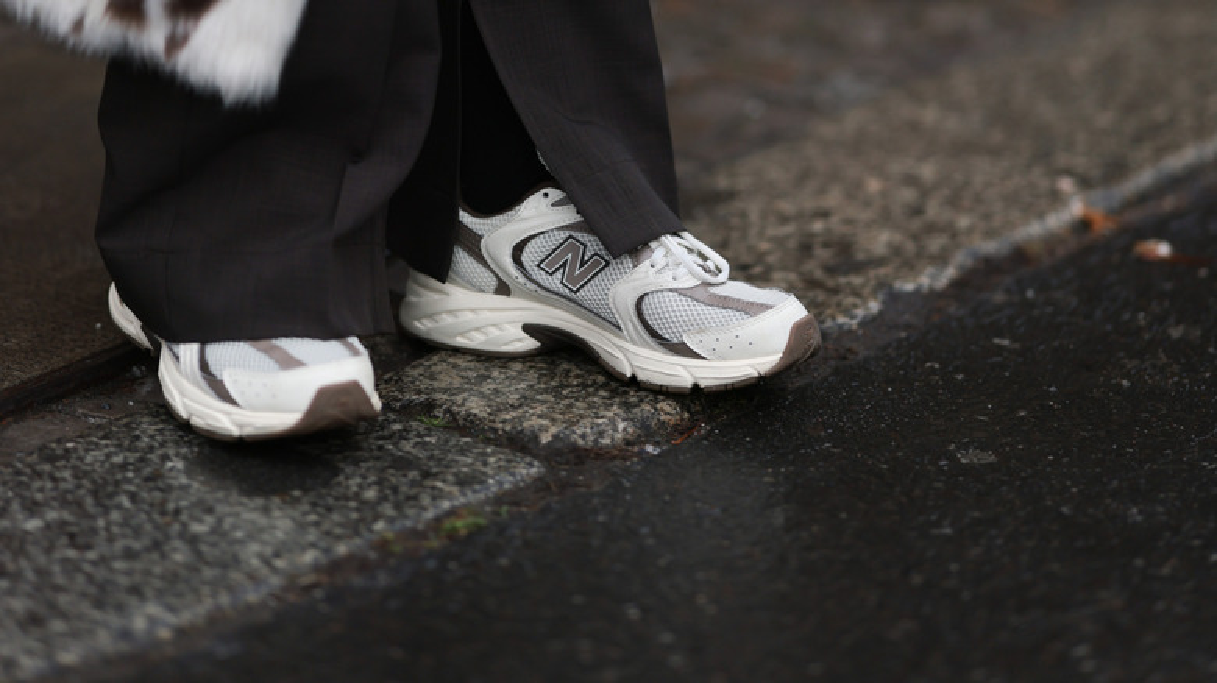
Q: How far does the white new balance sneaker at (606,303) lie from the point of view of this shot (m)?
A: Looks like 1.212 metres.
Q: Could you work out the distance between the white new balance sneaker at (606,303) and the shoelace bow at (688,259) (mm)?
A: approx 60 millimetres
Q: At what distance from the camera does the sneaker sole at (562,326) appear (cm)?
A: 124.5 centimetres.
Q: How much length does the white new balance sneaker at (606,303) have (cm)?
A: Best guess, 26.2 centimetres.
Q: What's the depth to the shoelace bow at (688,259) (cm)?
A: Its depth is about 119.6 centimetres.
